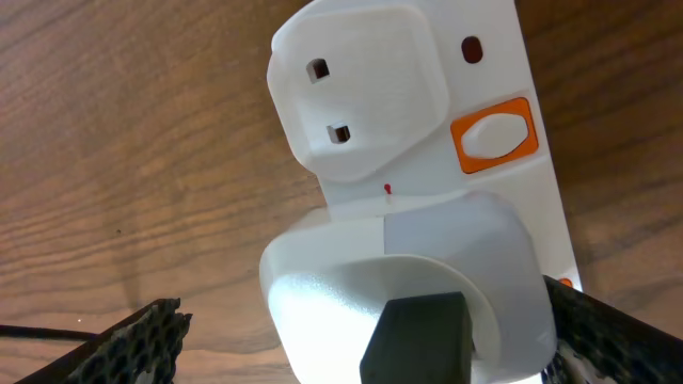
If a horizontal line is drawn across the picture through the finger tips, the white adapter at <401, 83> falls above it.
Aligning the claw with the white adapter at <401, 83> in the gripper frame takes 2 cm to the right and 6 cm up.
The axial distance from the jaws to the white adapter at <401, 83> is 2 cm.
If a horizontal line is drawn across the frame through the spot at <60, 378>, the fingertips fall above it.
